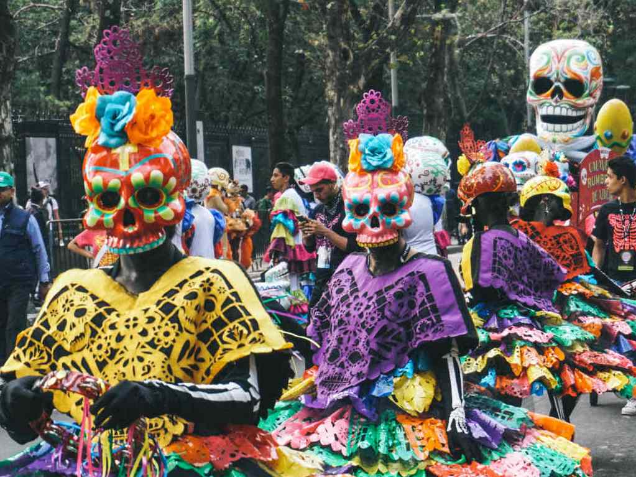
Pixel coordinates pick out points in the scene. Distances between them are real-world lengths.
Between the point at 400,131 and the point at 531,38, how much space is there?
38.0 metres

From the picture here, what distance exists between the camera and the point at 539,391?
6.38 metres

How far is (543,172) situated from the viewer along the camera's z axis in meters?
10.7

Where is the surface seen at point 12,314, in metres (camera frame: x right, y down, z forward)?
(-2.65, 0.66, 10.00)

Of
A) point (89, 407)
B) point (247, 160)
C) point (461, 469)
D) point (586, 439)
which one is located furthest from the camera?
point (247, 160)

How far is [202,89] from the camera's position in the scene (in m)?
31.5

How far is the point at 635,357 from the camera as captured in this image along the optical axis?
759cm

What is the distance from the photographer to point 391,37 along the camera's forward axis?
18578mm

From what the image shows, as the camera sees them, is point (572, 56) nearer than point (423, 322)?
No

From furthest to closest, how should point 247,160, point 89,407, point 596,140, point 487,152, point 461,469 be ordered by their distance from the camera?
1. point 247,160
2. point 596,140
3. point 487,152
4. point 461,469
5. point 89,407

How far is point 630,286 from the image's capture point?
29.7 ft

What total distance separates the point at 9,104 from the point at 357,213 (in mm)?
10322

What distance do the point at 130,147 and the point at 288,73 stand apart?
99.1ft

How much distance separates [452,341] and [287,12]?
19.4 metres

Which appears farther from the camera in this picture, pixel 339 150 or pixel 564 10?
pixel 564 10

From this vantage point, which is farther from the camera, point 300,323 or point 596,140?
point 596,140

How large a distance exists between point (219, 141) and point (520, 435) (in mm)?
18652

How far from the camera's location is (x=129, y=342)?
3.20 m

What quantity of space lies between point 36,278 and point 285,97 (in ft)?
74.6

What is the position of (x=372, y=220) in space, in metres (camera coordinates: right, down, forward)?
(0.23, -0.08, 4.96)

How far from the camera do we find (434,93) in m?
25.9

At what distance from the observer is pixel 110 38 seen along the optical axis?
11.4 ft

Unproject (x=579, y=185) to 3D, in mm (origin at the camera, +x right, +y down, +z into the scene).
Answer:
(2775, -568, 12273)
